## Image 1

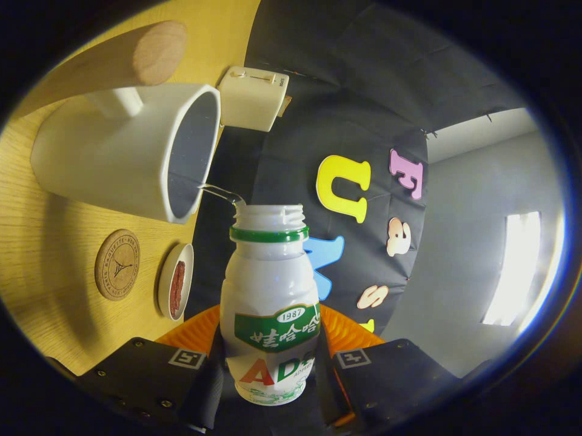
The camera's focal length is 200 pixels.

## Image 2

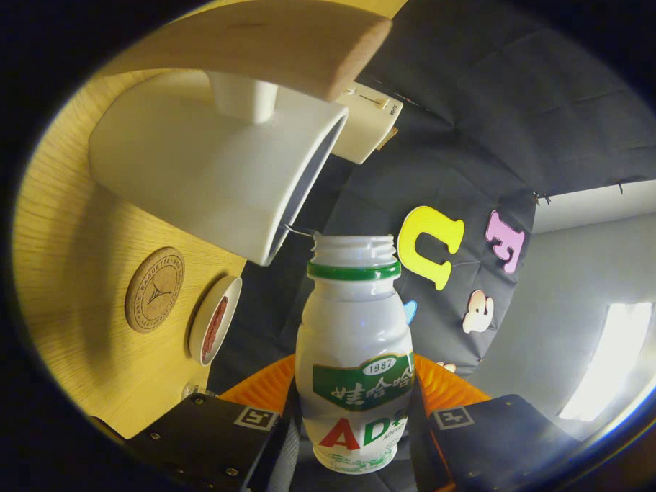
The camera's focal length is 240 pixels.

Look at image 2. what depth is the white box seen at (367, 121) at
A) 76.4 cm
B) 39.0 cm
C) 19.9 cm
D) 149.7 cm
B) 39.0 cm
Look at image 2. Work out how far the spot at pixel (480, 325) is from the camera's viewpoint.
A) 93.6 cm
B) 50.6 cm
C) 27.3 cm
A) 93.6 cm
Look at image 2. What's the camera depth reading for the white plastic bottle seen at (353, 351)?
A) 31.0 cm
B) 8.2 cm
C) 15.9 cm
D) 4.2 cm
B) 8.2 cm
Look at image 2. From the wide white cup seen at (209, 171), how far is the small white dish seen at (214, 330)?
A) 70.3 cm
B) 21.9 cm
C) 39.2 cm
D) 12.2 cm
C) 39.2 cm
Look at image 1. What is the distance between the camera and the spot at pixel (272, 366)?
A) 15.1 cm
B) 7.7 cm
B) 7.7 cm
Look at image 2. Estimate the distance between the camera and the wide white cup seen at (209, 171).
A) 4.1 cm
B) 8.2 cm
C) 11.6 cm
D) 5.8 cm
D) 5.8 cm
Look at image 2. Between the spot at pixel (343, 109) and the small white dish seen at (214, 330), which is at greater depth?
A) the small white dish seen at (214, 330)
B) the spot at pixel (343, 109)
A) the small white dish seen at (214, 330)
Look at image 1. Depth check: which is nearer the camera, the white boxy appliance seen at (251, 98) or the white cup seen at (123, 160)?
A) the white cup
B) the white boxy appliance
A) the white cup
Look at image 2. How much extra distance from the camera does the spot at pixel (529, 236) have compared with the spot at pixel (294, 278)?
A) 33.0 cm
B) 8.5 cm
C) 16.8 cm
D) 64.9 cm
A) 33.0 cm
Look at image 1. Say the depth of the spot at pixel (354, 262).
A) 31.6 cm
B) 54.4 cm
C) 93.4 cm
C) 93.4 cm
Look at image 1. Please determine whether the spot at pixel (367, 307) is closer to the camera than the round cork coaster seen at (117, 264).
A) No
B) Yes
A) No
